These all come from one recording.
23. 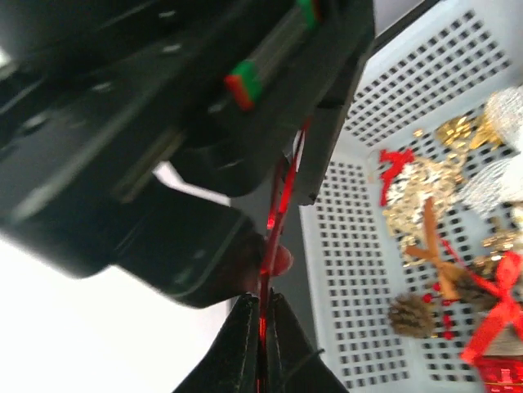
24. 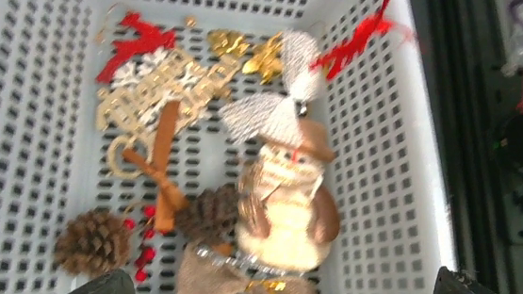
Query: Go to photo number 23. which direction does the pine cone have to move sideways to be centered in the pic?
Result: left
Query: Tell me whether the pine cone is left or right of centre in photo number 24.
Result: left
